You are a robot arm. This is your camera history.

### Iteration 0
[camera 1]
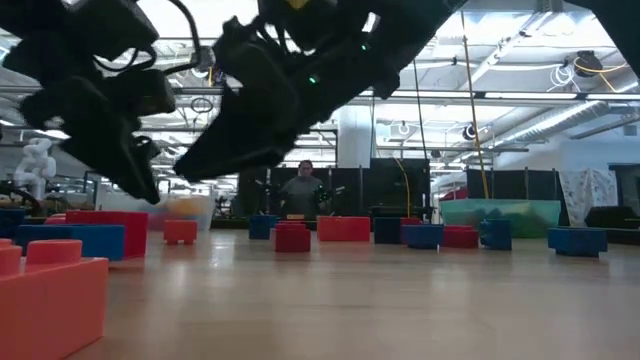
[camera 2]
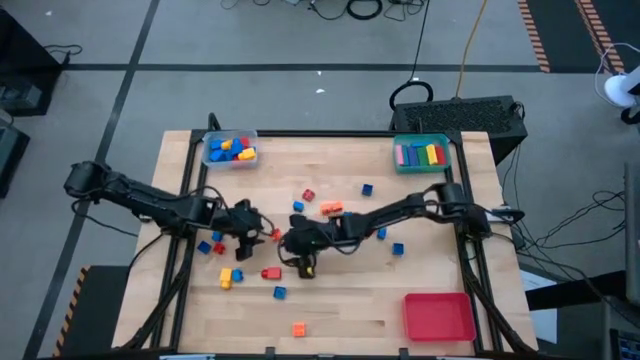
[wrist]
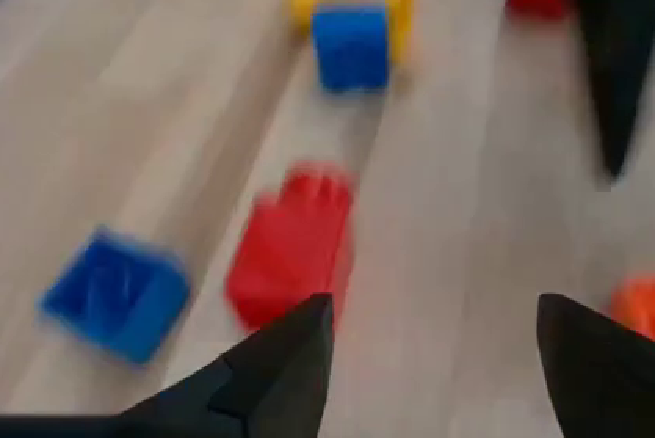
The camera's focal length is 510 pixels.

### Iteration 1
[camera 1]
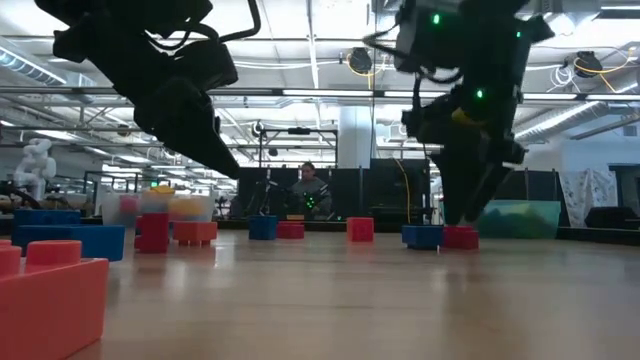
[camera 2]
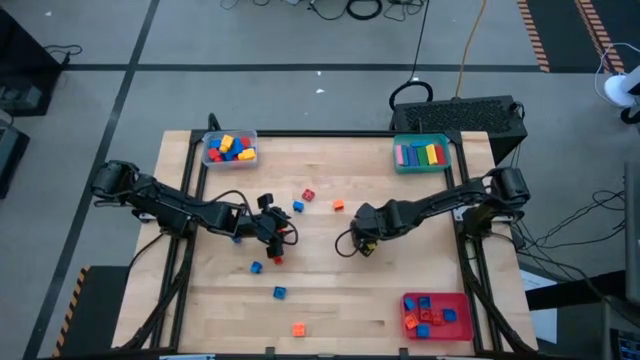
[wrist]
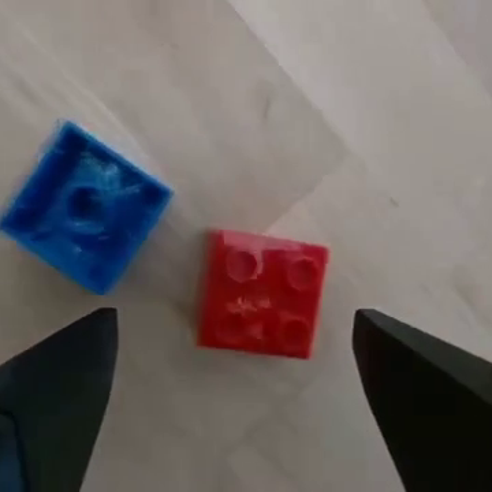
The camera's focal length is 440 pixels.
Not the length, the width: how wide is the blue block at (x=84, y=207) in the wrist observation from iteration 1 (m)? 0.032
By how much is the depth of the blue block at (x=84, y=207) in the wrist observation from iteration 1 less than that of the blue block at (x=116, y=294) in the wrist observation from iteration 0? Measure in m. 0.050
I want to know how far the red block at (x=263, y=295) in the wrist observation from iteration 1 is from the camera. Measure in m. 0.118
